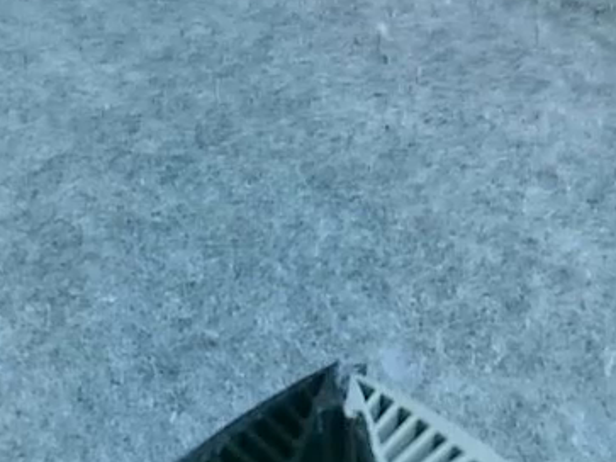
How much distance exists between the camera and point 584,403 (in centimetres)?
17.6

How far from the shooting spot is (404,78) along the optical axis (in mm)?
209

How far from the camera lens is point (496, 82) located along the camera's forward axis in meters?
0.203

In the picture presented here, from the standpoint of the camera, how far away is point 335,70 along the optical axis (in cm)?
21.4

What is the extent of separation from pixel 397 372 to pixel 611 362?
2.04 inches

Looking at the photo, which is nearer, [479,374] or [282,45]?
[479,374]

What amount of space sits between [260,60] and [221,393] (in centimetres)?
9.3

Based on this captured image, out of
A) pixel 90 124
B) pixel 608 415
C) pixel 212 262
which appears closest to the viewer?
pixel 608 415

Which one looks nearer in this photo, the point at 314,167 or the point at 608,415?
the point at 608,415

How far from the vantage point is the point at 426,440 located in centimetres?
10.5

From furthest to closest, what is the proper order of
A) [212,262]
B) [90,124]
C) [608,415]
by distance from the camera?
[90,124], [212,262], [608,415]

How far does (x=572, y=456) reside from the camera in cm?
17.4

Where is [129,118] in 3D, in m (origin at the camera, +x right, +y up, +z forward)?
(-0.050, 0.032, 0.225)

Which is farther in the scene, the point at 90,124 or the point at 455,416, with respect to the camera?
the point at 90,124

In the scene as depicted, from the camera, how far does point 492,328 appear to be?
0.610 ft

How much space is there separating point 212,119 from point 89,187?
0.040m

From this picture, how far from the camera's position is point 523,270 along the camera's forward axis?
0.188 meters

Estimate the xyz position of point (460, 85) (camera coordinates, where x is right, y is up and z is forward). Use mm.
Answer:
(41, 39, 205)

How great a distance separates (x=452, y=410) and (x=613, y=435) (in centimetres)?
3.8

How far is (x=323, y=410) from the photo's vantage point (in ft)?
0.381

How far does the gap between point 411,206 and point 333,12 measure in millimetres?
62

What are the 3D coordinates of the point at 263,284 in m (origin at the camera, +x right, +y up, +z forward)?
(-0.012, -0.014, 0.202)

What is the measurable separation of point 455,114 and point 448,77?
0.011 metres
